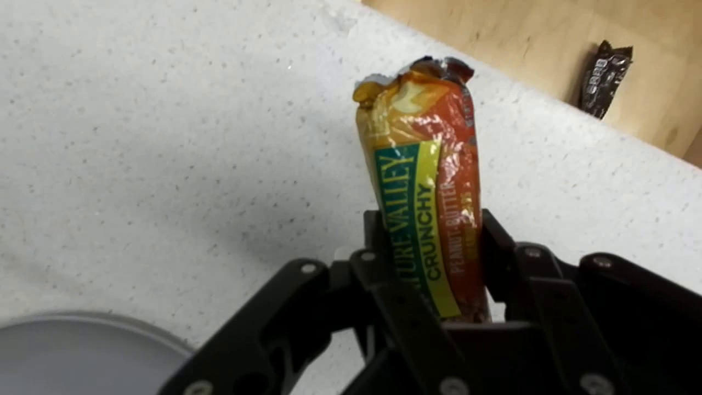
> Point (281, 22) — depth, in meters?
Approx. 0.233 meters
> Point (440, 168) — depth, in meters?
Approx. 0.142 meters
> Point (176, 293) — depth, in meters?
Approx. 0.261 meters
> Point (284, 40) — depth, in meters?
Approx. 0.234 meters
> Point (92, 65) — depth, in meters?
Approx. 0.237 meters
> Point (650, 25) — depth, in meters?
Approx. 0.377 meters
